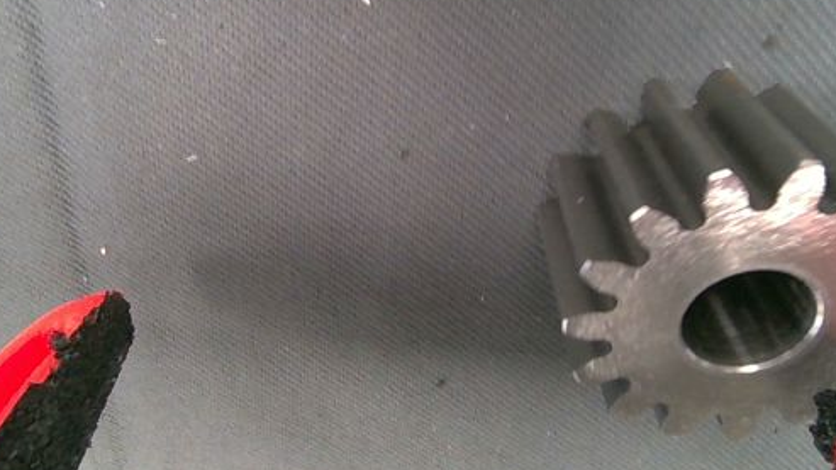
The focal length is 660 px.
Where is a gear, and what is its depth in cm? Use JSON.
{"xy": [731, 253], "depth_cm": 7.5}
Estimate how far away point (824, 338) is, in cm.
8.1
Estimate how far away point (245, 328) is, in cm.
11.2
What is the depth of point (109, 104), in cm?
9.2
